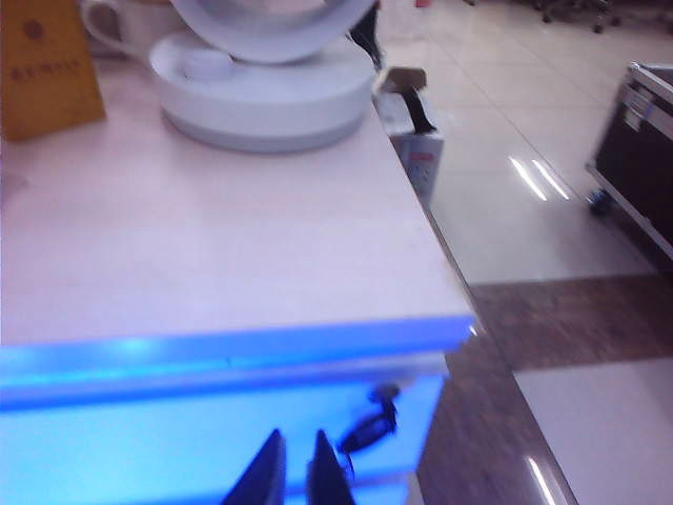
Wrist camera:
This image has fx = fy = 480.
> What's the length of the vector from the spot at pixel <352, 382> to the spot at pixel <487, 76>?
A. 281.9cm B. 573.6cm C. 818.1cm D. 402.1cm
A.
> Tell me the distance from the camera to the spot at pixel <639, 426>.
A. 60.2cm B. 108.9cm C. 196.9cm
B.
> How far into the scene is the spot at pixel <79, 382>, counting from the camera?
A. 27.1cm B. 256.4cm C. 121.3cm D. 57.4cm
A.
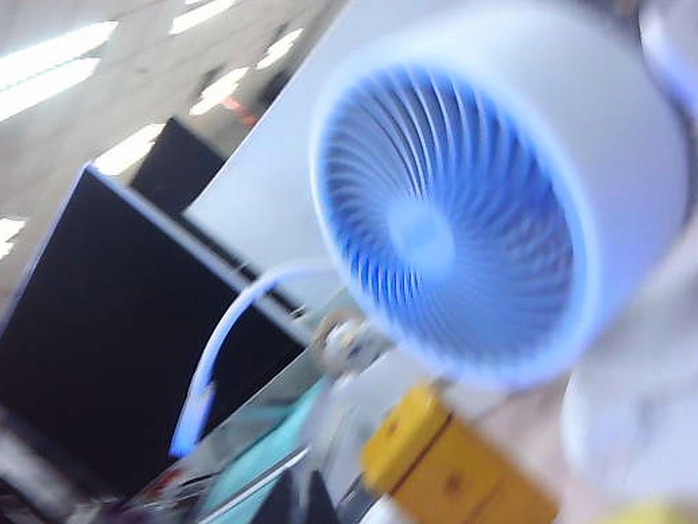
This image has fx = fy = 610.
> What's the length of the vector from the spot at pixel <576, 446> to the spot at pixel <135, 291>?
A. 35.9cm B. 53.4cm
B.
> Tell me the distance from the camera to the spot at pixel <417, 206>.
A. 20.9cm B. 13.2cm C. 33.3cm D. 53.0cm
C.
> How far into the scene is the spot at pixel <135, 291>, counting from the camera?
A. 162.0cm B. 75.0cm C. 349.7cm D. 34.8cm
B.
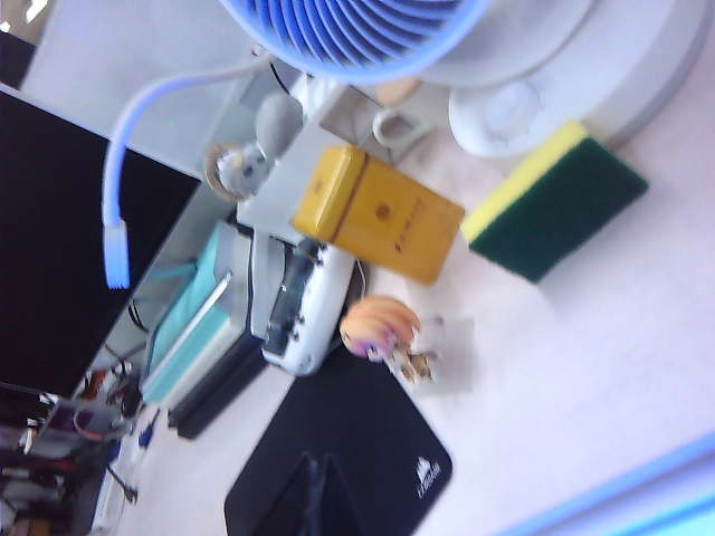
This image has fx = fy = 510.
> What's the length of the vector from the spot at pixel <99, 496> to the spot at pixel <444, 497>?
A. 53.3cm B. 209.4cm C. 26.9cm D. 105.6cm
D.
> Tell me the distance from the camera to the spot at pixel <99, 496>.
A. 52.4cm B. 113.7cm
B.
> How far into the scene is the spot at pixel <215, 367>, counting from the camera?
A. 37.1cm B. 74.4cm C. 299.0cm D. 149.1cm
B.
